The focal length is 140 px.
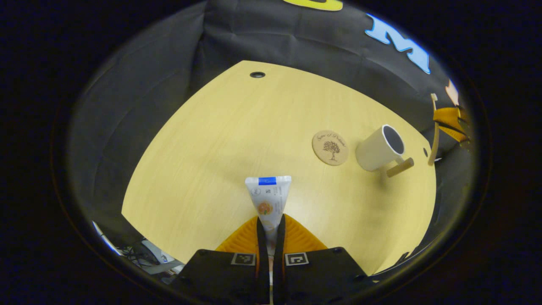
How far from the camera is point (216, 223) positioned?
217mm

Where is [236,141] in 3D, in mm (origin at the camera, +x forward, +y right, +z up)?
(304, -77, 36)

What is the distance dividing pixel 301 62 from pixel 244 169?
0.60 meters

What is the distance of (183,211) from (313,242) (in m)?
0.26

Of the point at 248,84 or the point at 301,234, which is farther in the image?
the point at 248,84

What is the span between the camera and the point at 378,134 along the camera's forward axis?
217 mm

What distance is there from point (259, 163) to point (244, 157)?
3.6cm

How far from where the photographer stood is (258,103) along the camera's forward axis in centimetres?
36.5

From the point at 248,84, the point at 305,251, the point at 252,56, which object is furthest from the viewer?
the point at 252,56

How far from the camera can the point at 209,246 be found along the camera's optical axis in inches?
7.43

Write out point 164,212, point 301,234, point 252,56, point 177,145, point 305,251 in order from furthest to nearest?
point 252,56 > point 177,145 > point 164,212 > point 301,234 > point 305,251

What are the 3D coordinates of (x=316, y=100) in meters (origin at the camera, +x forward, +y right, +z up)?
(0.389, 0.152, 0.200)

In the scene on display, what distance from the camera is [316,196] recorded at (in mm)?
253

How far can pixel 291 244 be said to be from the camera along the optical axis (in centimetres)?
8.3

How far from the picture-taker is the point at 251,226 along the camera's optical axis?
11.4 cm

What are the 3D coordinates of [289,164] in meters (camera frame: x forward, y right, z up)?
(0.285, 0.041, -0.022)

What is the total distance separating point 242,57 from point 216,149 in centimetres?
60.2

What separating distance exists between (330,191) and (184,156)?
0.34 m

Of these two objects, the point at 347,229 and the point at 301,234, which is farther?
the point at 347,229

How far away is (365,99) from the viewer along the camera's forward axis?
432 millimetres

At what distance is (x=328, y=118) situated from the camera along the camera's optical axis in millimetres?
354

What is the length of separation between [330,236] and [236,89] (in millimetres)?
534

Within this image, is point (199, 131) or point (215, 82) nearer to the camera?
point (199, 131)
